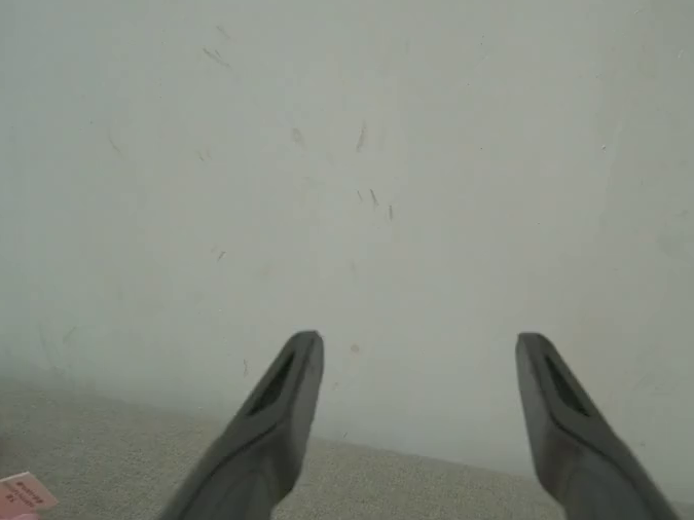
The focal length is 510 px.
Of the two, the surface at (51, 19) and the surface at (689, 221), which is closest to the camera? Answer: The surface at (689, 221).
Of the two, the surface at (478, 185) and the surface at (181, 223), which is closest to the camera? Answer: The surface at (478, 185).
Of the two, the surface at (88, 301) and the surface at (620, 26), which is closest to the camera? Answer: The surface at (620, 26).
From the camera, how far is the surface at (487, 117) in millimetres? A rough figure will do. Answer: 450 mm.
